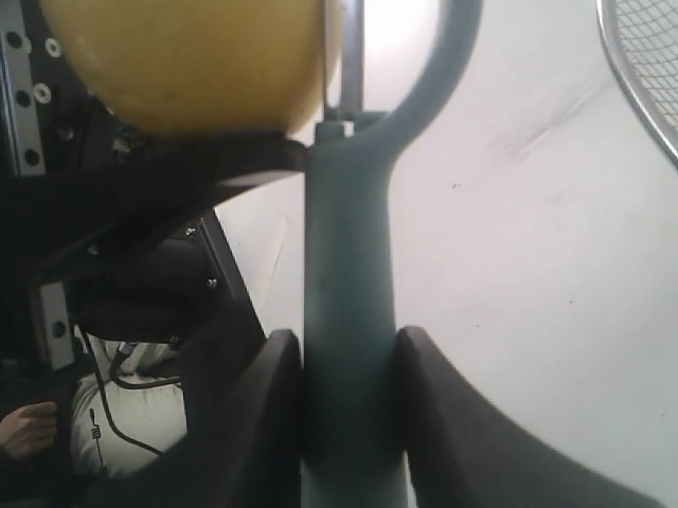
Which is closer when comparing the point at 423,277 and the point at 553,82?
the point at 553,82

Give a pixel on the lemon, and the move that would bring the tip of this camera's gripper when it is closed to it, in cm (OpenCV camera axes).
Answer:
(190, 59), offset (-2.4, -6.1, -3.2)

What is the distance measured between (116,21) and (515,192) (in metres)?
0.231

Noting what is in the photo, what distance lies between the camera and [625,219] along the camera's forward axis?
235mm

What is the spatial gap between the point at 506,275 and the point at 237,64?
0.699 feet

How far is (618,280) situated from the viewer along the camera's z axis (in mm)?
231

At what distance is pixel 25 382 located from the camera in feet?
0.428

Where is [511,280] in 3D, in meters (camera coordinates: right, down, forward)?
(0.088, 0.025, 0.267)

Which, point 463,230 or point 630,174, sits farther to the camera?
point 463,230

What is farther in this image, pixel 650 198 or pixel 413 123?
pixel 650 198

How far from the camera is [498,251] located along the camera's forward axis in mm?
276

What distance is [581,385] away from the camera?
0.232m

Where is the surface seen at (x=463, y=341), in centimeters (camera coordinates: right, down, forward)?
(6.7, 5.8, 27.8)

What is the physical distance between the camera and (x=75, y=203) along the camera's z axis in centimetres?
10.6

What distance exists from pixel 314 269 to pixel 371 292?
0.012m

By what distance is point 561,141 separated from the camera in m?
0.265

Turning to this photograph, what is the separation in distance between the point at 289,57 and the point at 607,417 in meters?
0.207

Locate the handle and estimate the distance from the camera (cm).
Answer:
[348,318], 9.9 cm

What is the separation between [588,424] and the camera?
0.226 m
